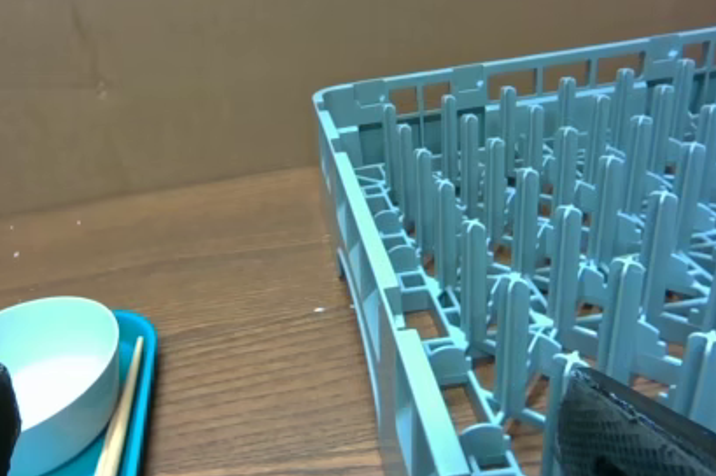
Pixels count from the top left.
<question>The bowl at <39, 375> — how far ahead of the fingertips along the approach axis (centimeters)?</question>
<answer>21.2</answer>
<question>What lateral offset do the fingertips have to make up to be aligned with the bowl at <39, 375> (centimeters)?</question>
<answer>16.2 left</answer>
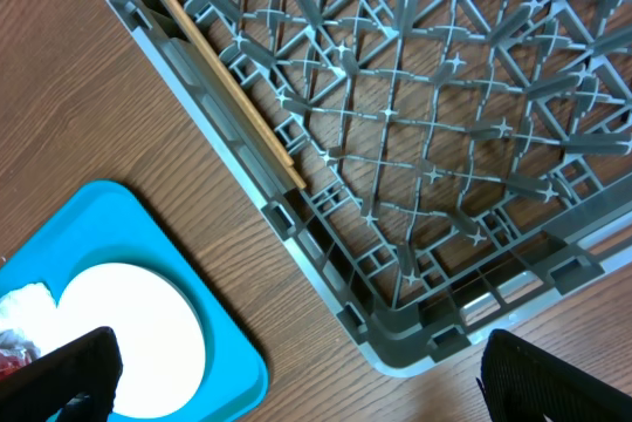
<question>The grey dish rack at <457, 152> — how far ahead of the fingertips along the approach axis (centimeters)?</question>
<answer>25.5</answer>
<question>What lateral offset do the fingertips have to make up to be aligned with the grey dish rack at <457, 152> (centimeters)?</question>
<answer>13.7 right</answer>
